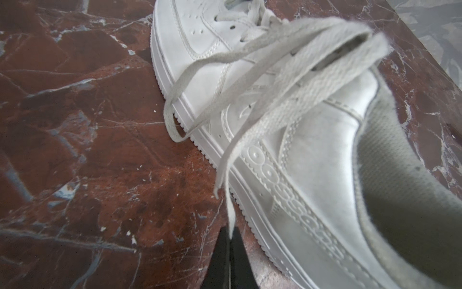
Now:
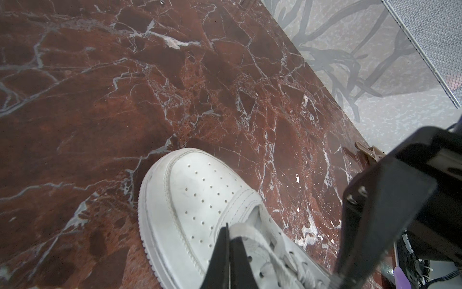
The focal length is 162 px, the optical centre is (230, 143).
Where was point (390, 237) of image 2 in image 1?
moved
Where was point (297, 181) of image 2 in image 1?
hidden
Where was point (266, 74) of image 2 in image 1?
[339, 10]
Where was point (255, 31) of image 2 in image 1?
out of view
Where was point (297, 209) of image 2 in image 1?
hidden
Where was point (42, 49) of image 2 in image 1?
out of view
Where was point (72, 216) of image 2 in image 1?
[144, 17]
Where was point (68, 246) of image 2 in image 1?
[137, 29]
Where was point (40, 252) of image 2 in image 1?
[123, 23]
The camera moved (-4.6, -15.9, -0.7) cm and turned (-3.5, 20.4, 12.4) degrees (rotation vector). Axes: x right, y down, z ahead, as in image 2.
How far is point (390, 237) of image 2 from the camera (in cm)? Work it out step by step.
In image 1: it moved, so can't triangulate
Estimated depth ≈ 8.0 cm
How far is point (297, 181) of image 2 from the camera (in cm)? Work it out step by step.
In image 1: hidden, so can't triangulate
Estimated depth ≈ 28.6 cm
